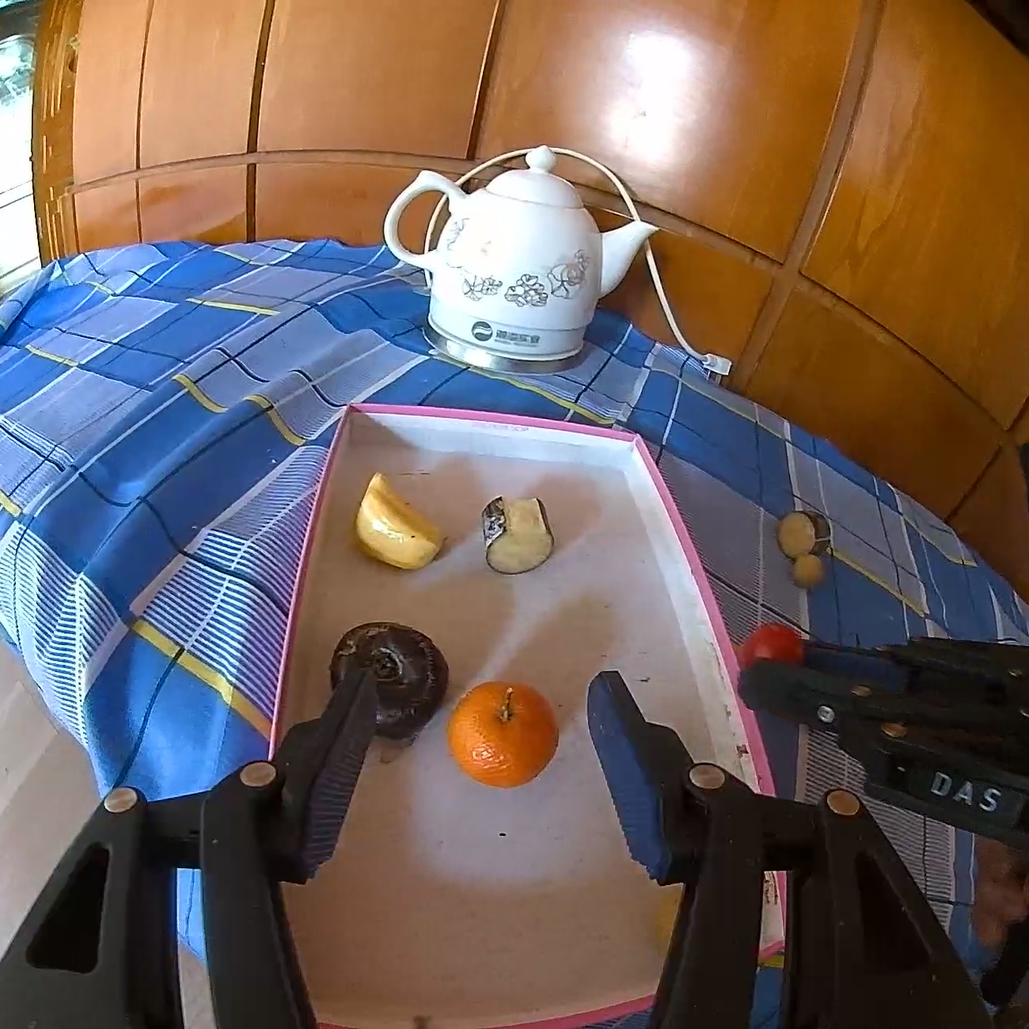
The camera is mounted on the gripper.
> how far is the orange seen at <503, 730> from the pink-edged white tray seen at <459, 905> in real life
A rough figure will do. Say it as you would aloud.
seven centimetres
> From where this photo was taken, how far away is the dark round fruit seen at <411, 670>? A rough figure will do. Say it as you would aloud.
seventeen centimetres
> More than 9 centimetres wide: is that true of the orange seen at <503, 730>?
no
